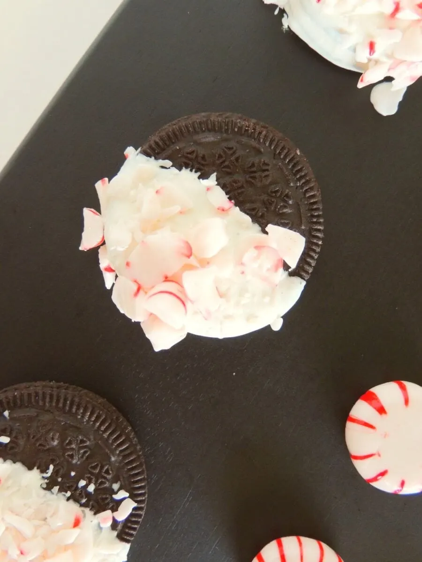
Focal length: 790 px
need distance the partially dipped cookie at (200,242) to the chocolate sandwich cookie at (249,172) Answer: approximately 28 millimeters
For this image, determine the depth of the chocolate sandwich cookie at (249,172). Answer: approximately 169 millimeters
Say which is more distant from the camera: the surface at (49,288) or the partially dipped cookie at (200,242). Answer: the surface at (49,288)
